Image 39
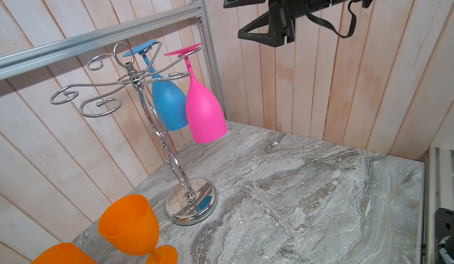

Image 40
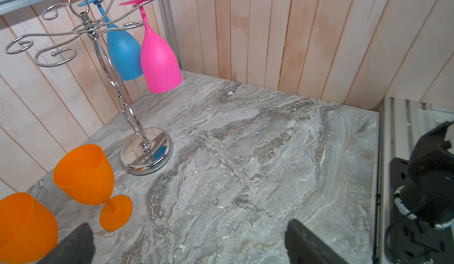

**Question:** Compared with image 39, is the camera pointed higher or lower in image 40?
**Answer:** lower

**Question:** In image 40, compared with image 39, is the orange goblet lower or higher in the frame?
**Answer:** higher

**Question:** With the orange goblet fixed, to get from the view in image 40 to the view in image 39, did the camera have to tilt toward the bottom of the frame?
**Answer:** no

